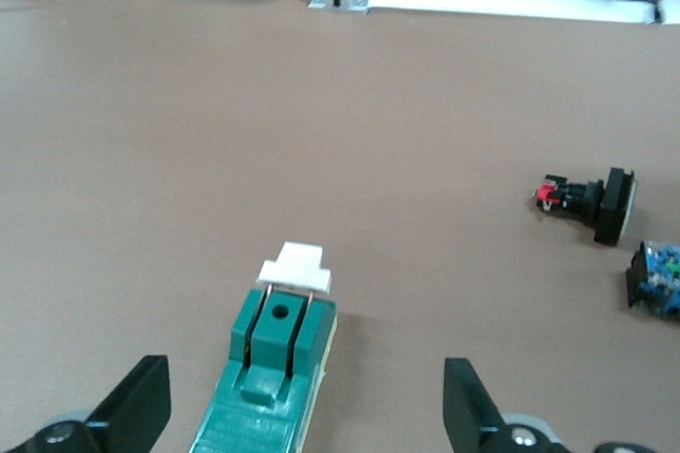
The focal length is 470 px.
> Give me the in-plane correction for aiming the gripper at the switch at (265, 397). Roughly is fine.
0.02 m to the left and 0.03 m down.
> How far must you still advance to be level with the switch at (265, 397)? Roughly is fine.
About 0.05 m.
